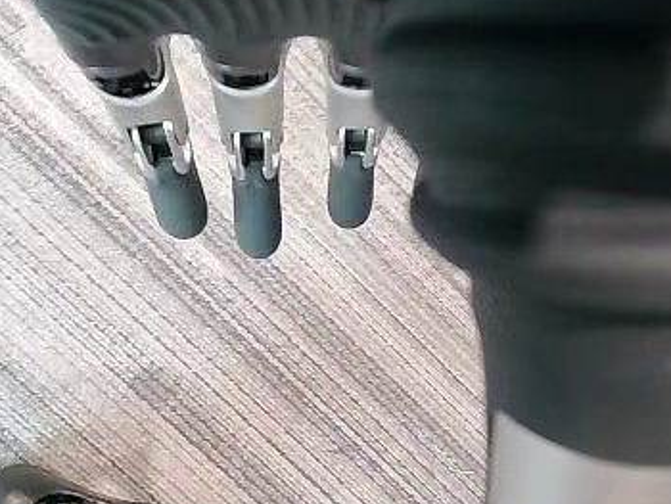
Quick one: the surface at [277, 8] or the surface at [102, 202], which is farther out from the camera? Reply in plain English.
The surface at [102, 202], it's more distant.
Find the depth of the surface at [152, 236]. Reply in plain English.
Roughly 436 millimeters.
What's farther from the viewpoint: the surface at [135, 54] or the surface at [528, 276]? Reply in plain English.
The surface at [135, 54], it's more distant.
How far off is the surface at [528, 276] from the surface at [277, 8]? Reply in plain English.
About 44 millimeters, straight-line.
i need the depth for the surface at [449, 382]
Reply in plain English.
488 millimeters.
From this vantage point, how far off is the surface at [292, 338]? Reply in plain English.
449 millimeters, roughly.
